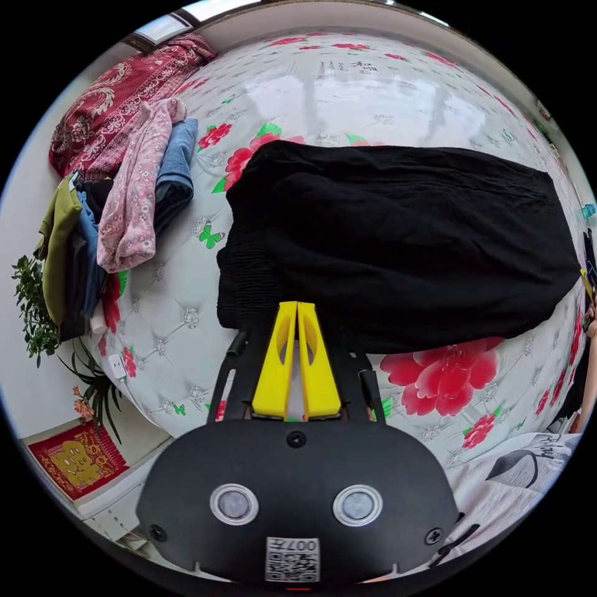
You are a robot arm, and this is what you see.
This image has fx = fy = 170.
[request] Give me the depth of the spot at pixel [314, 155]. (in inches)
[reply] 6.2 in
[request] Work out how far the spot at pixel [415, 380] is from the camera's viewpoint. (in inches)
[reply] 6.8 in
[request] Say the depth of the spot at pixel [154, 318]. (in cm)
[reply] 26.0 cm
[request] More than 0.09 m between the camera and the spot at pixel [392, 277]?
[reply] Yes
